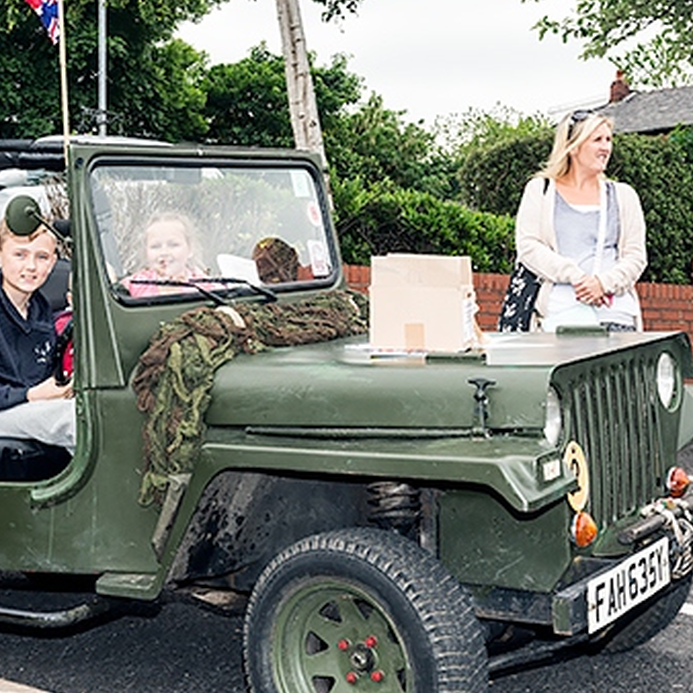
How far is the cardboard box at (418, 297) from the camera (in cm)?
387.1
